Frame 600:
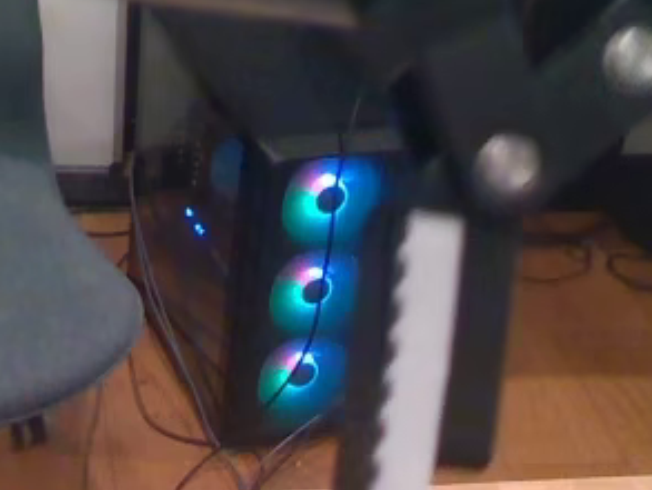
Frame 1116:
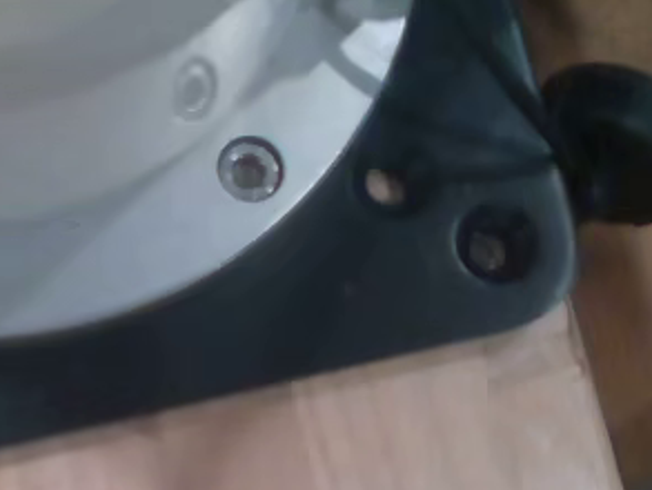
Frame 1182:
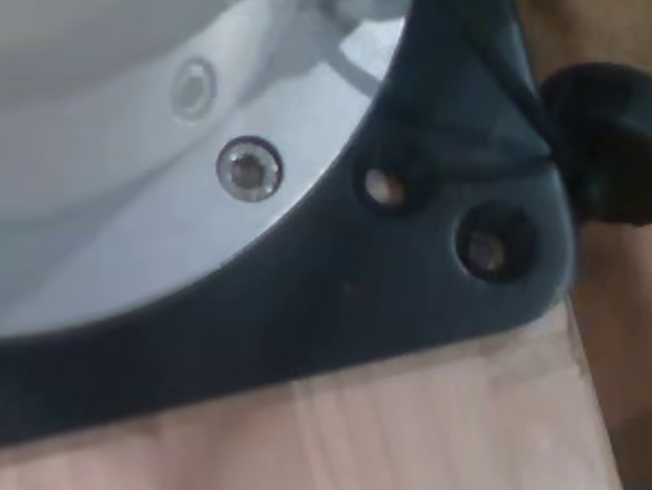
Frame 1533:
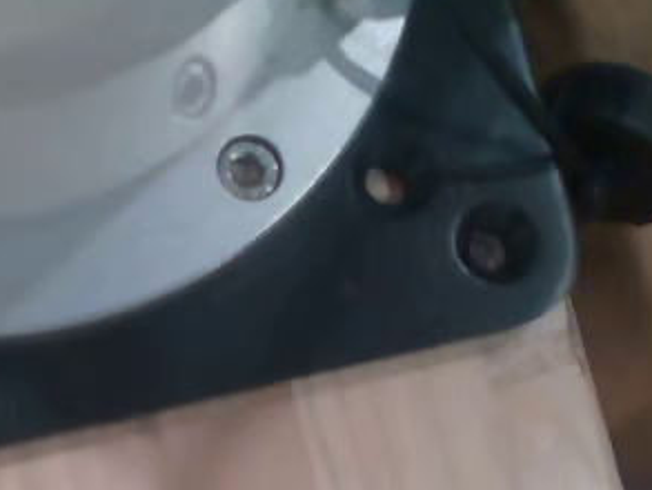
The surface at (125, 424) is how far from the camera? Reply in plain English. About 0.18 m from the camera.
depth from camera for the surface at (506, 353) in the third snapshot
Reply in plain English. It's roughly 0.20 m from the lens.
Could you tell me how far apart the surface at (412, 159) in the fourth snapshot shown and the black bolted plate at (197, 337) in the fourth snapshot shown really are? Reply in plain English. Around 0.04 m.
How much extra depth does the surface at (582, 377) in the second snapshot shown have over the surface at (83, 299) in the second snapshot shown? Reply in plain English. That's about 0.03 m.
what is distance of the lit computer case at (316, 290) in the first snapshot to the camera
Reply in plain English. Approximately 1.72 m.
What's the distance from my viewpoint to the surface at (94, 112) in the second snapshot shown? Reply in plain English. Roughly 0.15 m from the viewpoint.
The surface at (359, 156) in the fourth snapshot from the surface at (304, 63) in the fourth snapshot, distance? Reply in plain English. Straight line: 0.02 m.
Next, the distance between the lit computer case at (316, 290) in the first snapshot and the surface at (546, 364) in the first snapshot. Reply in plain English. Approximately 0.54 m.
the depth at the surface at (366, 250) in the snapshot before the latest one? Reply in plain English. Approximately 0.19 m.
